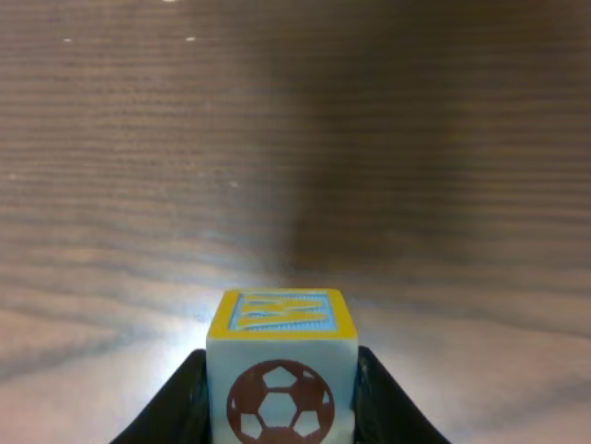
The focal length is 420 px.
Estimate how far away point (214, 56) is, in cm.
15.8
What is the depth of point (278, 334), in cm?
8.1
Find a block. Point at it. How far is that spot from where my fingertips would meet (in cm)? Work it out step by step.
Where the fingertips would meet: pixel (273, 386), depth ~ 9.5 cm
Block: pixel (283, 348), depth ~ 7.9 cm
Forward = object depth - fingertip depth = 7.9 - 9.5 = -1.6 cm
Right of the fingertips ~ 0.2 cm
Down from the fingertips ~ -1.3 cm
Total distance = sqrt(forward**2 + right**2 + down**2) = sqrt((-1.6)**2 + 0.2**2 + (-1.3)**2) = 2.1 cm
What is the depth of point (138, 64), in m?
0.16
